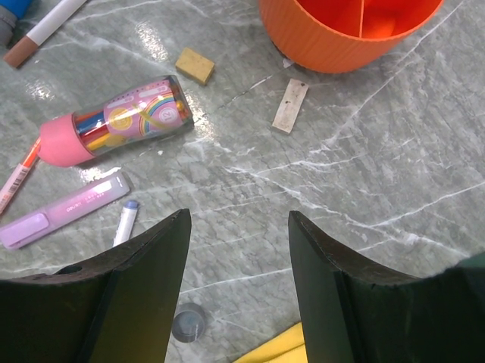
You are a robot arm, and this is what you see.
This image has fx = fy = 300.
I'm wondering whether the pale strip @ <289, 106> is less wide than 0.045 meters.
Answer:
Yes
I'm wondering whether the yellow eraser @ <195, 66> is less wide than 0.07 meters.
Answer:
Yes
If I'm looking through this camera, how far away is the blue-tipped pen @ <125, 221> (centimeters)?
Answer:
28.2 centimeters, roughly.
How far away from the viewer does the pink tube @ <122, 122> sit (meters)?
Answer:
Close to 0.249 meters.
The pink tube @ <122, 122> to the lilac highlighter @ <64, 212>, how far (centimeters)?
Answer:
Around 10.1 centimeters, point to point.
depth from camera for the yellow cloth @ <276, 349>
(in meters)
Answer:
The yellow cloth @ <276, 349> sits about 0.288 meters away.
